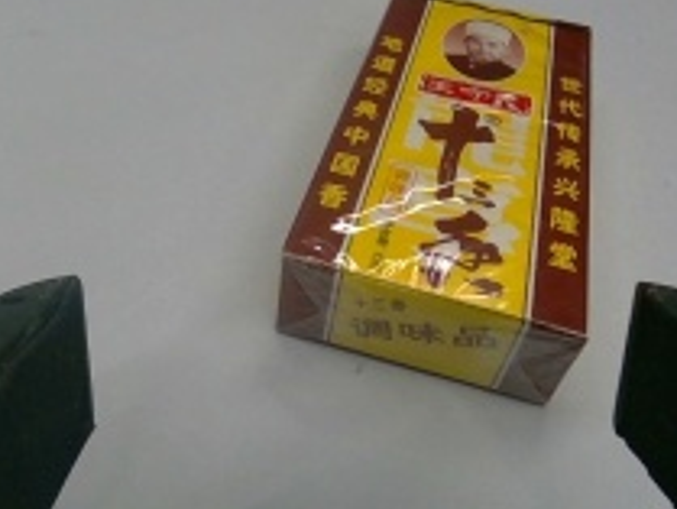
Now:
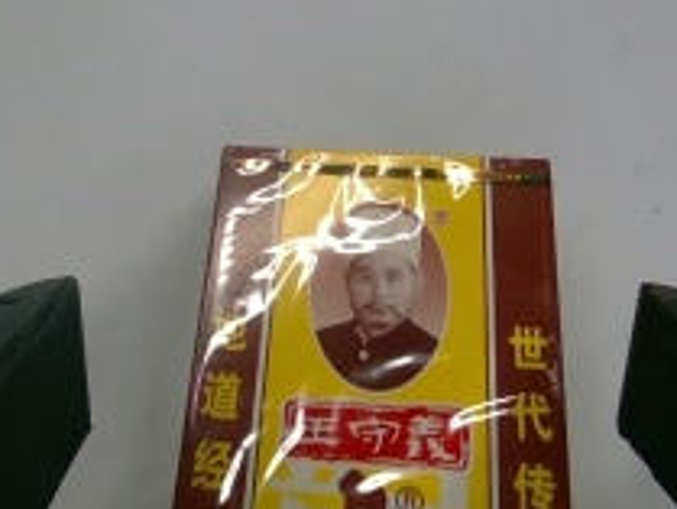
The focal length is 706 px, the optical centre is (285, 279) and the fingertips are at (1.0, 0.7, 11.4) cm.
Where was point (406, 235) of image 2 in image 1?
[503, 33]
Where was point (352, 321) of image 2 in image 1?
[467, 55]
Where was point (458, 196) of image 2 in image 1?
[535, 27]
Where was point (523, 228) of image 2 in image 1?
[572, 45]
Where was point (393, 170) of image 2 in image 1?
[497, 11]
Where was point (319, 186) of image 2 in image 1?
[452, 8]
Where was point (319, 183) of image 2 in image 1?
[453, 7]
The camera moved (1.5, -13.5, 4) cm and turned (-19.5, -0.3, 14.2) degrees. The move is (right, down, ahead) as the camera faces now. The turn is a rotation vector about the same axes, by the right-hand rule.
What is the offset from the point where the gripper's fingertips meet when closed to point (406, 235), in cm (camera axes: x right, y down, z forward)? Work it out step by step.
In image 1: (503, 33)
Lens distortion: small
Corrected for the turn = (503, 33) rotated by (19.5, 0.3, -14.2) degrees = (440, -348)
Parallax in y = -348 - 235 = -583 px
Pixels from centre = -348 - 279 = -627 px
Depth = (focal length × move down - pixels from centre × move ahead) / parallax = (706 × (-13.5) - (-627) × 4) / (-583) = (-9531 - (-2508)) / (-583) = -7023 / (-583) = 12.0 cm
Right of the camera = (x - centre x) × depth / focal length = (406 - 285) × 12.0 / 706 = 2.1 cm
Down from the camera = (y - centre y) × depth / focal length = (235 - 279) × 12.0 / 706 = -0.7 cm
From the fingertips = (right, down, depth) - fingertips = (2.1, -0.7, 12.0) - (1.0, 0.7, 11.4) = (1.1, -1.4, 0.6) cm
Would closing now pinch that exact spot? maybe
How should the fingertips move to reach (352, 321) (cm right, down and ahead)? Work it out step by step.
In image 1: (467, 55)
Lens distortion: small
Corrected for the turn = (467, 55) rotated by (19.5, 0.3, -14.2) degrees = (402, -304)
Parallax in y = -304 - 321 = -625 px
Pixels from centre = -304 - 279 = -583 px
Depth = (focal length × move down - pixels from centre × move ahead) / parallax = (706 × (-13.5) - (-583) × 4) / (-625) = (-9531 - (-2332)) / (-625) = -7199 / (-625) = 11.5 cm
Right of the camera = (x - centre x) × depth / focal length = (352 - 285) × 11.5 / 706 = 1.1 cm
Down from the camera = (y - centre y) × depth / focal length = (321 - 279) × 11.5 / 706 = 0.7 cm
From the fingertips = (right, down, depth) - fingertips = (1.1, 0.7, 11.5) - (1.0, 0.7, 11.4) = (0.1, 0.0, 0.1) cm
Would closing now pinch that exact spot? yes
